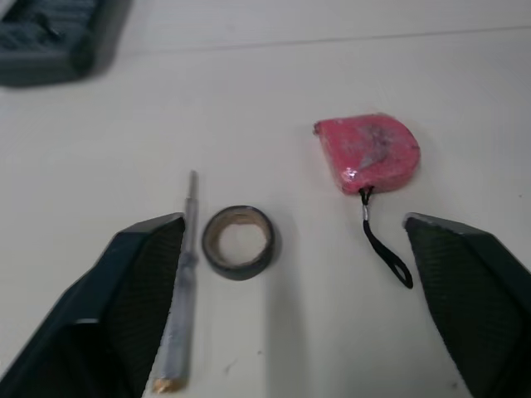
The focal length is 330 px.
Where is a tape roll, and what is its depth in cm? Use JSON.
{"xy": [235, 215], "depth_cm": 19.8}
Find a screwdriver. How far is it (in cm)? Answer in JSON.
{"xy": [172, 365], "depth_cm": 15.8}
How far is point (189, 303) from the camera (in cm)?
17.5
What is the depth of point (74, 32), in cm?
28.2
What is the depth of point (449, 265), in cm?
7.8
